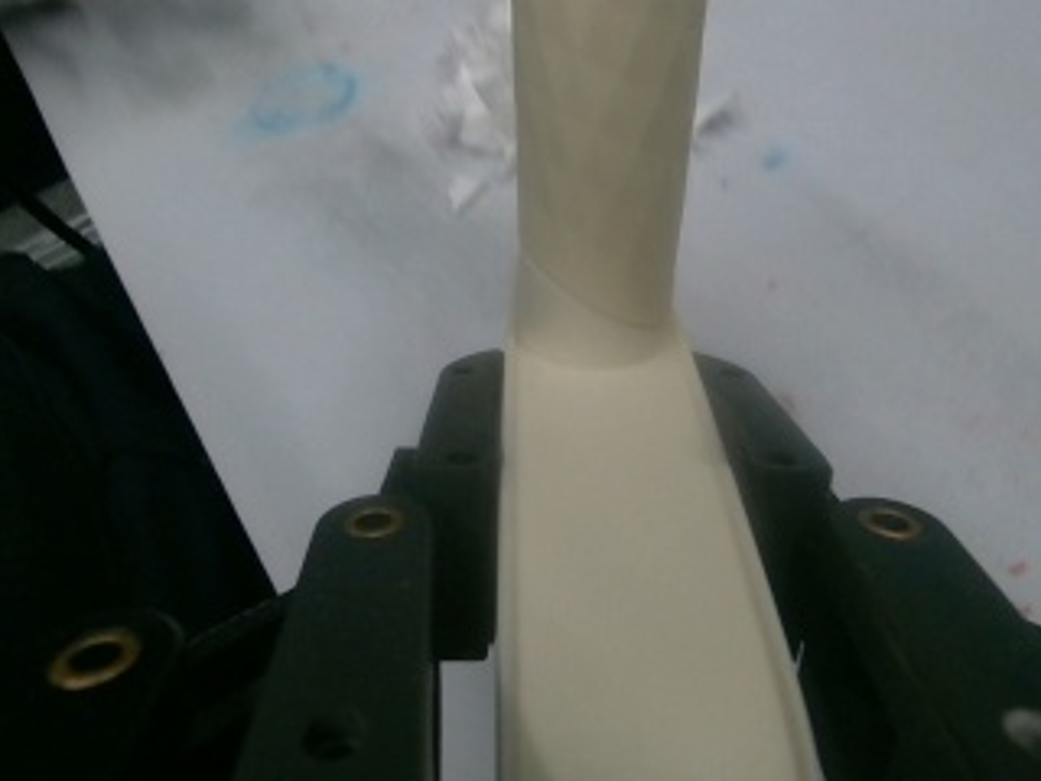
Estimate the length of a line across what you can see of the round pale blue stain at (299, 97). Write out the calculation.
Actual size ≈ 4.9 cm
Endpoints: (251, 110), (355, 84)
Size in the image = √((355 − 251)² + (110 − 84)²) = 107 px
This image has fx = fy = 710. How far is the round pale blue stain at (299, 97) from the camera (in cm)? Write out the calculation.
Depth = focal length × actual size / size in the image = 710 × 4.9 / 107 = 32.5 cm
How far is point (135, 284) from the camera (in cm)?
27.6
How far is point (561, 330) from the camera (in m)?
0.10
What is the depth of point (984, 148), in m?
0.26
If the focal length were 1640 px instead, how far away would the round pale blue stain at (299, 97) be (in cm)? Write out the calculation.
Depth = focal length × actual size / size in the image = 1640 × 4.9 / 107 = 75.1 cm
